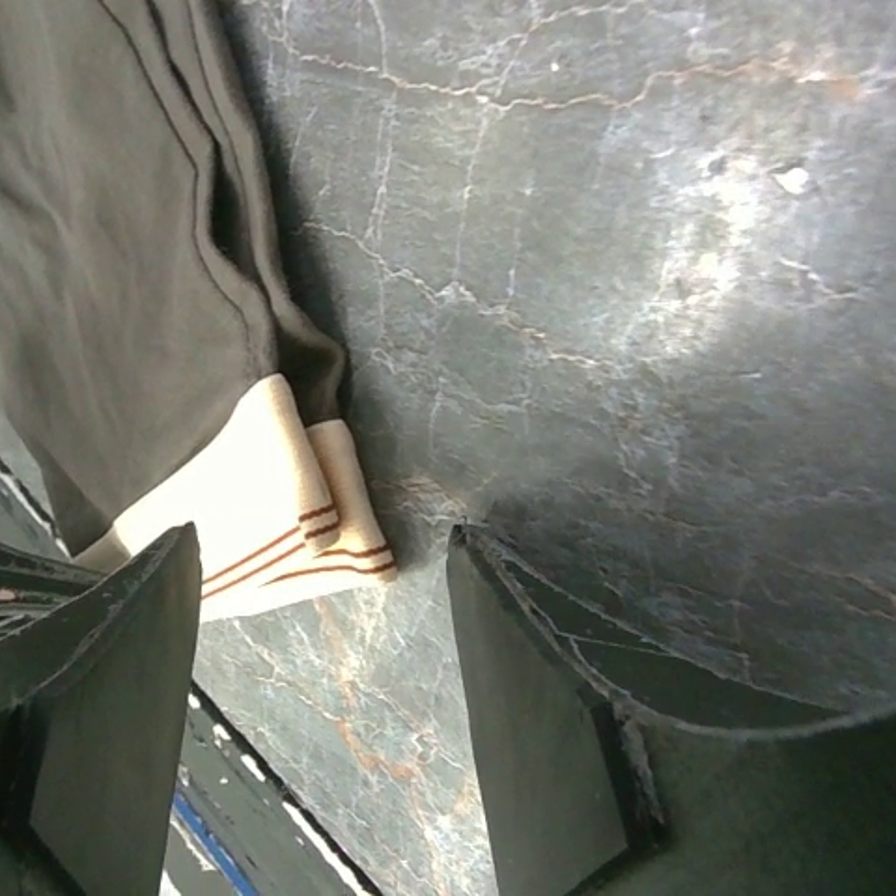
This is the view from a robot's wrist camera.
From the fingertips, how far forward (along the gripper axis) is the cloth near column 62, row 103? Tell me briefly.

About 109 millimetres along the axis.

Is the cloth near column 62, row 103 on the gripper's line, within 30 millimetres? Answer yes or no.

no

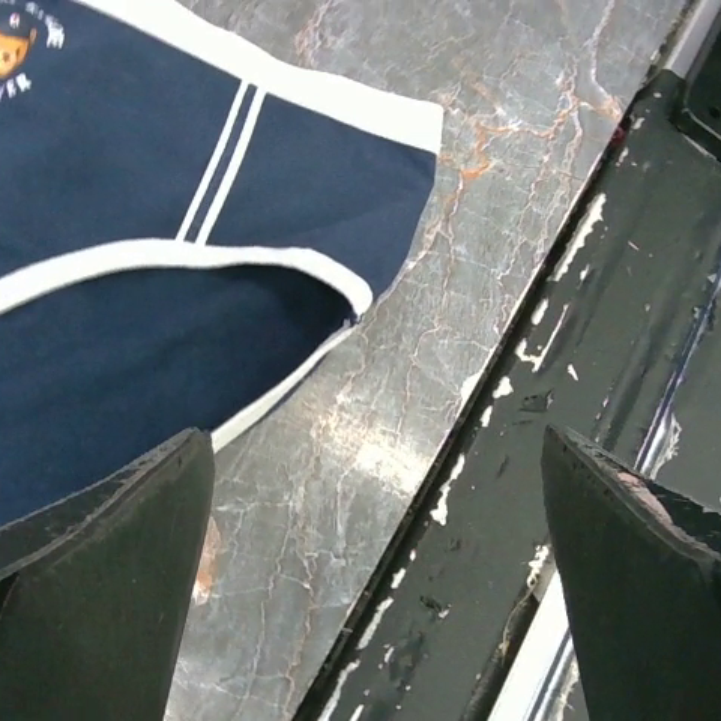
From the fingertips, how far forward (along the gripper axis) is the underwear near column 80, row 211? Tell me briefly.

About 89 millimetres along the axis.

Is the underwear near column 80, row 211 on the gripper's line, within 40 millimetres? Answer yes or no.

no

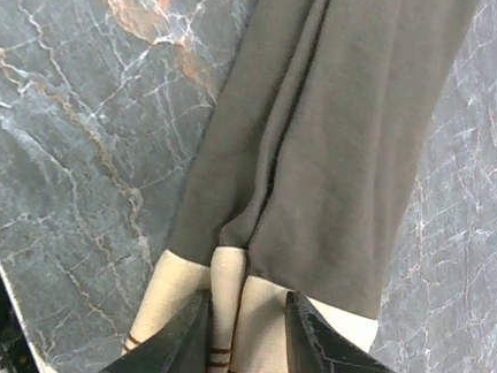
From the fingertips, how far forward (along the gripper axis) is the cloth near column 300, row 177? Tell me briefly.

About 36 millimetres along the axis.

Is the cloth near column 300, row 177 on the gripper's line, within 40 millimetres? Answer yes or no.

yes

